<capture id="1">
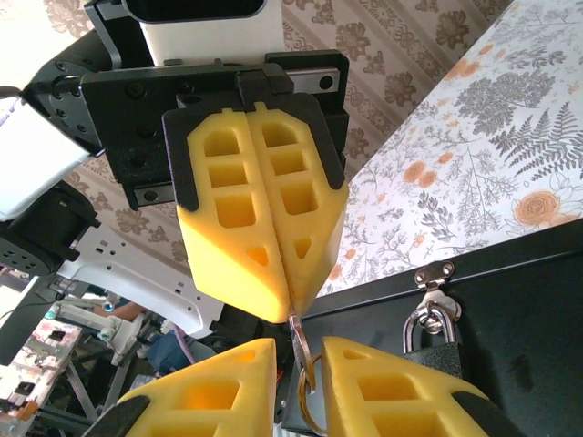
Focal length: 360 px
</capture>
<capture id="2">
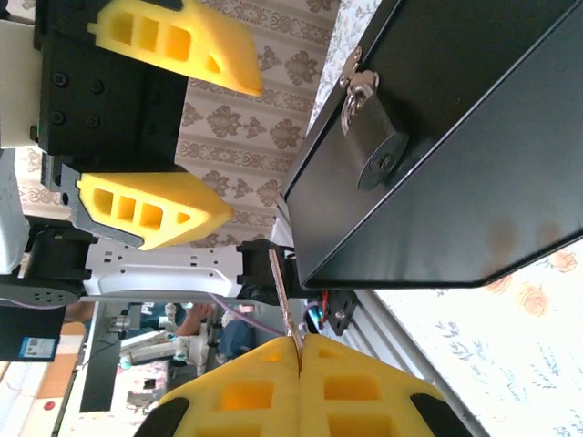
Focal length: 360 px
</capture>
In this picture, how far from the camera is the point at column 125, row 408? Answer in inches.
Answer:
128.7 inches
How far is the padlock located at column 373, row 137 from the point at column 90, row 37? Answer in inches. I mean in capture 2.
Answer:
4.5 inches
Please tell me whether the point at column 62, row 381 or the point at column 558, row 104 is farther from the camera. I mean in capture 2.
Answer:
The point at column 62, row 381
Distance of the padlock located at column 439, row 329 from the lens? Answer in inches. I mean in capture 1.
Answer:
6.5 inches
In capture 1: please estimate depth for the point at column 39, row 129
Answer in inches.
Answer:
9.2 inches
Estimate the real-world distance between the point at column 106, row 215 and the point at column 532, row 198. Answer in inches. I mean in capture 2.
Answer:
8.0 inches
